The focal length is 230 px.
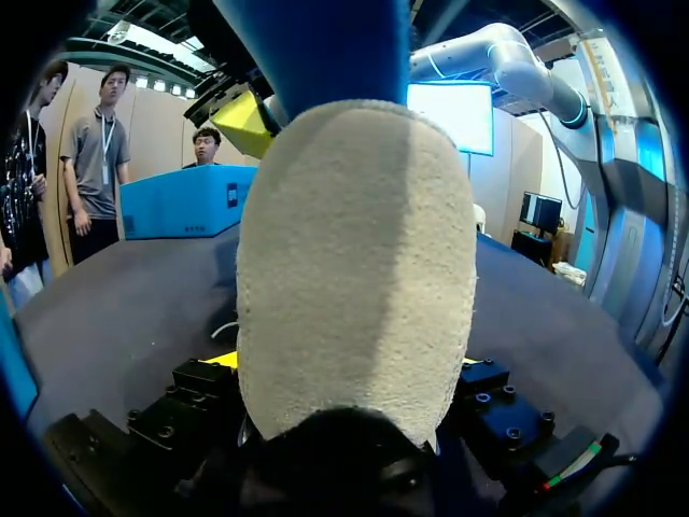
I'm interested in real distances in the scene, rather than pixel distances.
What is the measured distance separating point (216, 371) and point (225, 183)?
45.7 centimetres

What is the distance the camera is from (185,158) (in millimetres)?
1843

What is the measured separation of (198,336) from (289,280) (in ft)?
0.47

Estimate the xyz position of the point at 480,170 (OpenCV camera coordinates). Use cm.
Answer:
(141.6, -95.3, 187.3)

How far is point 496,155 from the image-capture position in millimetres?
1793

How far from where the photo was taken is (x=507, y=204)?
1.98 metres

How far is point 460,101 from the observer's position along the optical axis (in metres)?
1.29

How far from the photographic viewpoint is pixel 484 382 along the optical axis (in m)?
0.06

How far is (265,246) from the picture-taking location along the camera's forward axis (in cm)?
5.0

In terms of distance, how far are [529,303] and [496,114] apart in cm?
259.8

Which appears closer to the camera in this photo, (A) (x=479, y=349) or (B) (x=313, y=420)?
(B) (x=313, y=420)

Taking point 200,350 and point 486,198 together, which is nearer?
point 200,350

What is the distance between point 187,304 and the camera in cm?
18.0

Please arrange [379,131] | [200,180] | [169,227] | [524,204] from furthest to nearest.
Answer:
[524,204] > [169,227] > [200,180] > [379,131]

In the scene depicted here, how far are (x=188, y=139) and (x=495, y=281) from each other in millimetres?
2770

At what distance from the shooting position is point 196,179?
34.4 cm

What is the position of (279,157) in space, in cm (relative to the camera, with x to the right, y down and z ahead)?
(-1.5, -2.6, 5.0)

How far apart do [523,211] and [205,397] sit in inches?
114.23

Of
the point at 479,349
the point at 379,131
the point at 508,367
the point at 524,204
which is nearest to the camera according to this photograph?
the point at 379,131

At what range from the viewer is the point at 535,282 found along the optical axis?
25.4 centimetres

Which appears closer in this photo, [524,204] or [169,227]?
[169,227]

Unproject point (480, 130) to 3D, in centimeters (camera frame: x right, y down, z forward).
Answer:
(106.1, -101.9, 128.3)

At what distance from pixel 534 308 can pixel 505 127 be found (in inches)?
103.46
